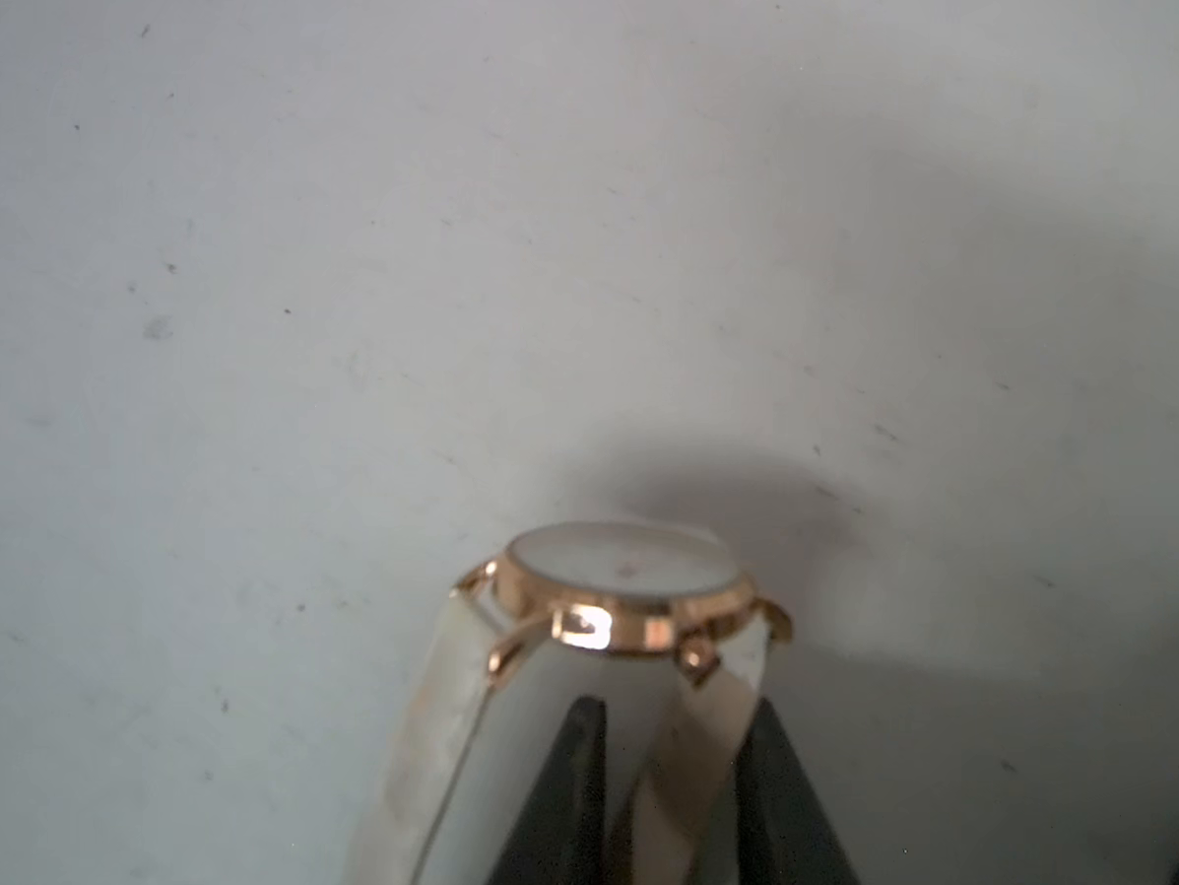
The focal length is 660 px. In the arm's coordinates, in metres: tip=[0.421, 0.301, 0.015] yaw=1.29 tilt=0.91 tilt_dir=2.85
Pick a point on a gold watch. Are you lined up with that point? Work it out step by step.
Gold watch: pixel (622, 591)
Spot straight below the gripper: (676, 734)
Offset right in the image ≈ -0.008 m
Offset up in the image ≈ 0.016 m
Image right, in the arm's axes = (cos(yaw), sin(yaw)) = (cos(1.29), sin(1.29)) = (0.277, 0.961)
Image up, in the arm's axes = (-sin(yaw), cos(yaw)) = (-0.961, 0.277)
Move = offset right · image right + offset up · image up = -0.008 · (0.277, 0.961) + 0.016 · (-0.961, 0.277) = (-0.018, -0.003) m
New position = tip + move = (0.421, 0.301) + (-0.018, -0.003) = (0.403, 0.298) m
Distance to move = √((-0.018)² + (-0.003)²) = 0.018 m
Lined up (within 0.02 m)? 0.018 < 0.02, so yes
